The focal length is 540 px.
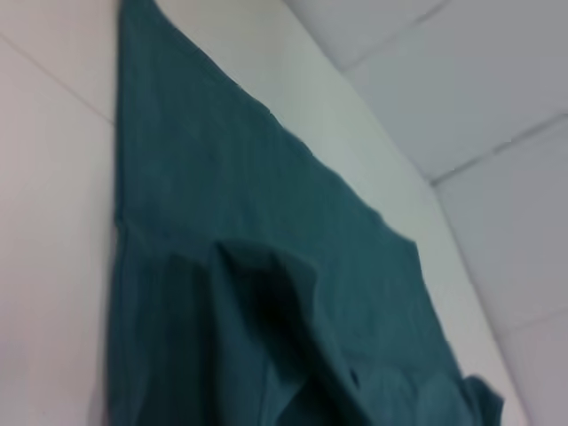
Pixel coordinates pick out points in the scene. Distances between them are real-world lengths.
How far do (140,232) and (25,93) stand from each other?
0.09 m

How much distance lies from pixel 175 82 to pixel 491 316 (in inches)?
29.85

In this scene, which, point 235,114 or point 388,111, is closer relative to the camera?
point 235,114

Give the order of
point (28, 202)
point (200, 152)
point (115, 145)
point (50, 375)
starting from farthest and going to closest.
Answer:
point (200, 152), point (115, 145), point (28, 202), point (50, 375)

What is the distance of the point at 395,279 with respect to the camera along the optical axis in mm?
626

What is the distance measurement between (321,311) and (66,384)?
0.757 ft

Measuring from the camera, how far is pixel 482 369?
0.74m

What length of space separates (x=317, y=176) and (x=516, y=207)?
594 mm

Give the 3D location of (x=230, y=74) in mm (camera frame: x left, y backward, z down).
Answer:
(46, -523, -138)

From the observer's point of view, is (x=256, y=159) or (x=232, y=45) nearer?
(x=256, y=159)

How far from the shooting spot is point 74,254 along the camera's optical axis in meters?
0.25

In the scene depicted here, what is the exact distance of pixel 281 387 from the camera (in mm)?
317

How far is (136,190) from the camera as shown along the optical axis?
0.31 metres

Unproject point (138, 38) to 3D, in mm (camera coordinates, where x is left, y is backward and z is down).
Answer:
(103, -402, -132)

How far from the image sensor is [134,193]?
30.7 centimetres

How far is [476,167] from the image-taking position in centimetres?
111.4

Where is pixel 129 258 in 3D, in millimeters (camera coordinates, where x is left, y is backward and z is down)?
(76, -276, 21)

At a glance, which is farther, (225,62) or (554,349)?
(554,349)

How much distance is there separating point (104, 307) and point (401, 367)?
12.95 inches

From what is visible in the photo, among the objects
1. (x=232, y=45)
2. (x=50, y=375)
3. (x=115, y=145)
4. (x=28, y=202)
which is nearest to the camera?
(x=50, y=375)

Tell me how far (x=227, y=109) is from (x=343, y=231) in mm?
180

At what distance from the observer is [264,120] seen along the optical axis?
53.1cm

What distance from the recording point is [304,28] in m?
0.89
